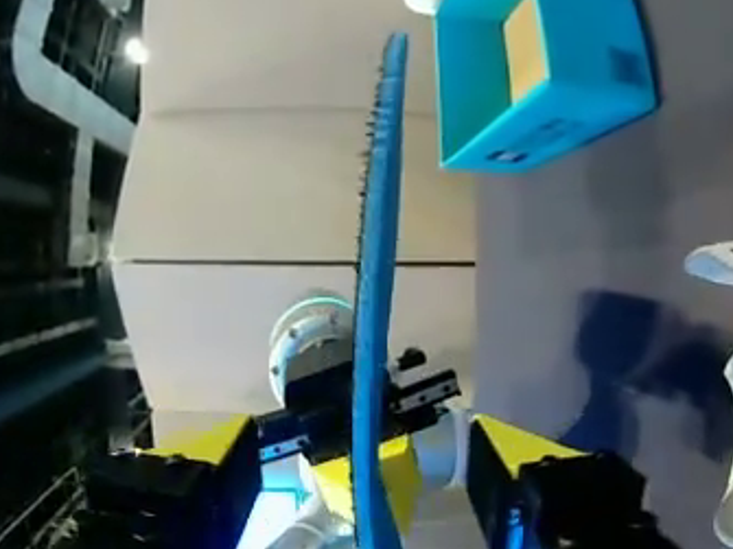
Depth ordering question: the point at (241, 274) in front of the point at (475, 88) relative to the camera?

nope

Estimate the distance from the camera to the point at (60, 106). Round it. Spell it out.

four hundred thirty-two centimetres

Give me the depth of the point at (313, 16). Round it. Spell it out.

one hundred sixty-eight centimetres

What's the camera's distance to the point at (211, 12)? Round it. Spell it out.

one hundred sixty-two centimetres

